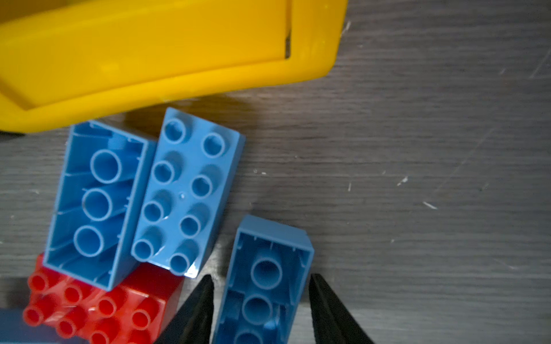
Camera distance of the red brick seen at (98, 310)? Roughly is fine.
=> roughly 3 in
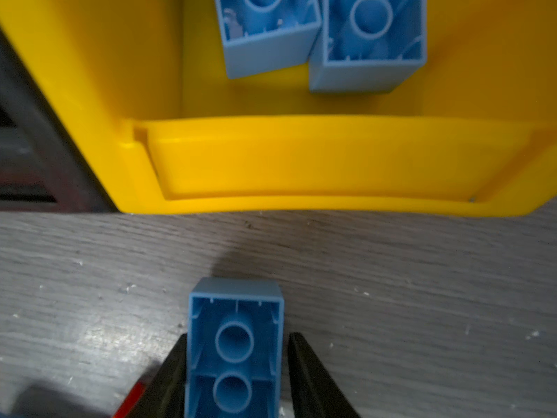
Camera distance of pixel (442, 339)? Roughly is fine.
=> roughly 4 in
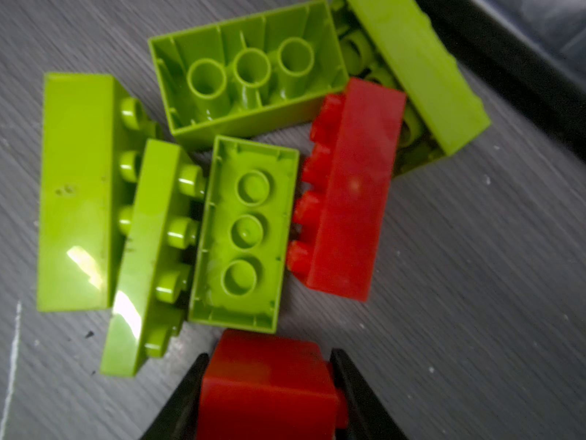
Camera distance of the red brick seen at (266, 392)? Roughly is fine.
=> roughly 3 in
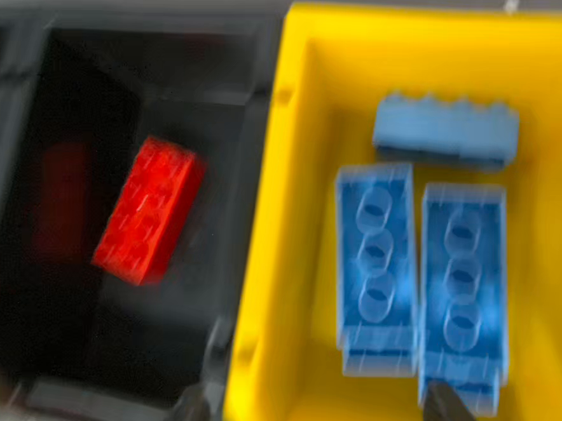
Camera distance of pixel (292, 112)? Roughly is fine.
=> roughly 6 in
